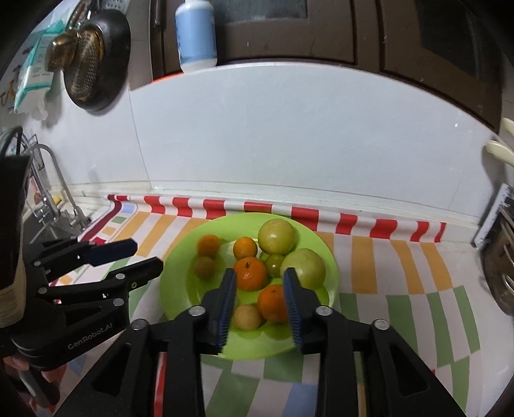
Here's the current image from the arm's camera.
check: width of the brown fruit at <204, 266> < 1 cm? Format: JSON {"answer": false}
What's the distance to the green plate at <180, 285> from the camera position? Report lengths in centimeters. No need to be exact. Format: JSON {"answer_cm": 22}
